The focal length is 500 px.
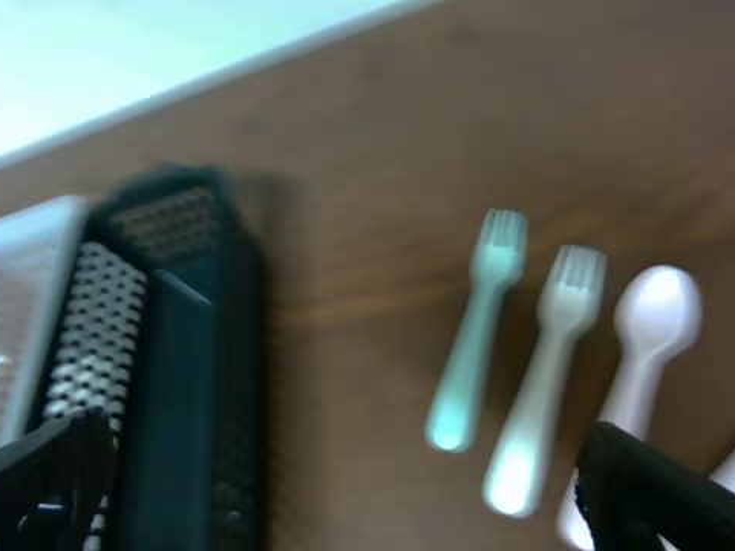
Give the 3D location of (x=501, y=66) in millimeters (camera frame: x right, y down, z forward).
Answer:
(112, -176, 421)

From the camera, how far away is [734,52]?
1.175ft

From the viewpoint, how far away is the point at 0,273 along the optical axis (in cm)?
39.2

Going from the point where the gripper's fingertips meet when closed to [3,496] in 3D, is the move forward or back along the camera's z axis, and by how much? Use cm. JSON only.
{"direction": "back", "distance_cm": 2.9}

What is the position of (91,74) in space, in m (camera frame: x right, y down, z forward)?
(-0.304, -0.221, 0.526)

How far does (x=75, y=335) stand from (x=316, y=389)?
164 mm

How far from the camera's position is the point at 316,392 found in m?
0.326

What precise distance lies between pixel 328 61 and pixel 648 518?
497 millimetres

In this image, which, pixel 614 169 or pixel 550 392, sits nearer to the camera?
pixel 550 392

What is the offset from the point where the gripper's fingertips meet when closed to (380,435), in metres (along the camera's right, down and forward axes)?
(0.013, 0.062, 0.205)

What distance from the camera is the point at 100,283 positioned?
35.1 centimetres

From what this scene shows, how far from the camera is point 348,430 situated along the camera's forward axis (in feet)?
1.008

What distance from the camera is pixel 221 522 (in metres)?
0.233

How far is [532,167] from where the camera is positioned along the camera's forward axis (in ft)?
1.186

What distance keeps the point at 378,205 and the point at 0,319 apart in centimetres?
31.7

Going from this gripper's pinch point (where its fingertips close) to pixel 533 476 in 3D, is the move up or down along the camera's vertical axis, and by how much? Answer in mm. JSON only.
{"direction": "down", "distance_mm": 71}

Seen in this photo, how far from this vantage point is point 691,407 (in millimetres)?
260

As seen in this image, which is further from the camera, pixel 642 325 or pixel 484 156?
pixel 484 156

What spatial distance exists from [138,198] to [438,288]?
224 mm

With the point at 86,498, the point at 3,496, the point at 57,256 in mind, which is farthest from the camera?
the point at 57,256

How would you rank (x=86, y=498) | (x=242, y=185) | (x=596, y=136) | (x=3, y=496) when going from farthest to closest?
(x=242, y=185)
(x=596, y=136)
(x=86, y=498)
(x=3, y=496)

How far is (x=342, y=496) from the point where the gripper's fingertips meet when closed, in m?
0.216

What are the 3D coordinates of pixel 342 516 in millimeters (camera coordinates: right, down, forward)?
(-15, 138, 283)

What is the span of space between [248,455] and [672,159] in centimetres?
32.6

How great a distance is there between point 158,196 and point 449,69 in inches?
10.62

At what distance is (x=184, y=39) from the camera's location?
0.510 metres

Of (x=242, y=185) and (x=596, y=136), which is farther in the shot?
(x=242, y=185)
